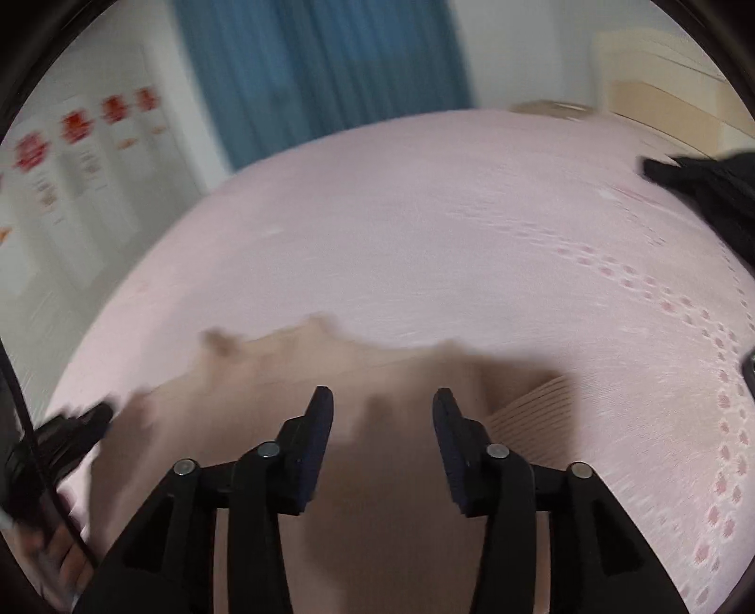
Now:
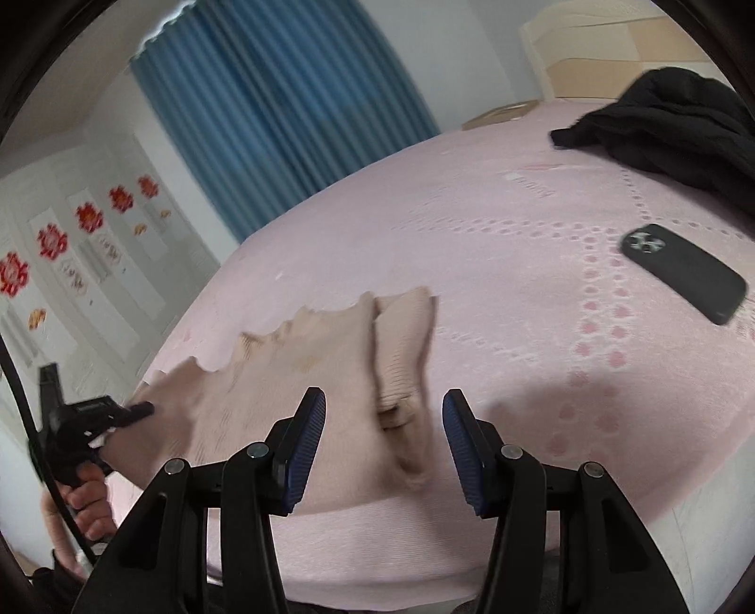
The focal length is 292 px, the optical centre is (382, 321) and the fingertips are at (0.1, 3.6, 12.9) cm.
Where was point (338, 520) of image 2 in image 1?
out of view
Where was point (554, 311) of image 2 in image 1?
[700, 455]
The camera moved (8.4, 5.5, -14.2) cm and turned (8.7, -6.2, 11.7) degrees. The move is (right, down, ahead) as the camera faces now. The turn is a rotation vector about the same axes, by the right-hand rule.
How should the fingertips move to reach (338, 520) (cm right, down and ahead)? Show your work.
Match in image 1: out of view, so can't triangulate
Depth by eye ≈ 14.6 cm
Right of the camera ≈ -2.7 cm
Down from the camera ≈ 12.1 cm
From the fingertips = (right, down, depth) - fingertips = (-2.7, 12.1, 14.6) - (0.1, 3.6, 12.9) = (-2.8, 8.5, 1.7) cm
Between the fingers? no
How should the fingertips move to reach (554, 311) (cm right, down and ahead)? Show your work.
Match in image 1: (700, 455)
Lens distortion: too large to triangulate
Depth by eye ≈ 18.3 cm
Right of the camera ≈ 12.3 cm
Down from the camera ≈ -0.7 cm
From the fingertips = (right, down, depth) - fingertips = (12.3, -0.7, 18.3) - (0.1, 3.6, 12.9) = (12.2, -4.3, 5.4) cm
Between the fingers? no
